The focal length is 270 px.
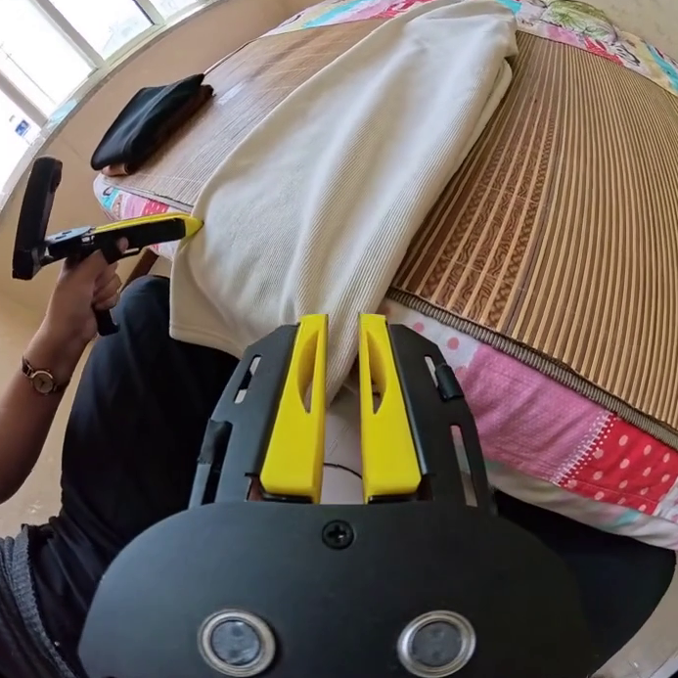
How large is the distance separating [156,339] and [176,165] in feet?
1.21

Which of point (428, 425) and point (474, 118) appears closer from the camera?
point (428, 425)

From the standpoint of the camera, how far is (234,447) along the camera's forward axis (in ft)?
0.22

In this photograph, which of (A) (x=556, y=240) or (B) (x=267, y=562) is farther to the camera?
(A) (x=556, y=240)

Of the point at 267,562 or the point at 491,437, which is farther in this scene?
the point at 491,437

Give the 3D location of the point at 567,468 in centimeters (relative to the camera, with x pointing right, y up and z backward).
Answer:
(17.0, -9.9, -15.0)

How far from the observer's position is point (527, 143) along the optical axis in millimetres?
213

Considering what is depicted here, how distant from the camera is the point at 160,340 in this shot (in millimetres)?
293

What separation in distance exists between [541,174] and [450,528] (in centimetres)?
30.7

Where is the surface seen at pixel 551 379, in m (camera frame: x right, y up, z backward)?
(0.145, -0.029, -0.154)

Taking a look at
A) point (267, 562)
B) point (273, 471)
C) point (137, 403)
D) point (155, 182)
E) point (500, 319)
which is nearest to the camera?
point (267, 562)

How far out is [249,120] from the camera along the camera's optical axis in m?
0.38

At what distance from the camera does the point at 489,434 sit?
17.7 cm

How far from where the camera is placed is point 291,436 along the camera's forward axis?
7.1cm

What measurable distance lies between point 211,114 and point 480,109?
57.7 cm

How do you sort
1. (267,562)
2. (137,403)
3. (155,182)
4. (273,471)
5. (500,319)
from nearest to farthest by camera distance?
(267,562) → (273,471) → (500,319) → (137,403) → (155,182)

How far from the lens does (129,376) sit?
261mm

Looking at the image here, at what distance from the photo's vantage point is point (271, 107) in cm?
37.5

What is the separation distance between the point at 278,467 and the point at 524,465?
197mm

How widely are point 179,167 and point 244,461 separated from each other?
1.845 feet

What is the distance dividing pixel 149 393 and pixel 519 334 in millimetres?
359

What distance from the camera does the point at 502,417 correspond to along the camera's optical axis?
0.17 m

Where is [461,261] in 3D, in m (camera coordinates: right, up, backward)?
(0.097, 0.060, -0.199)
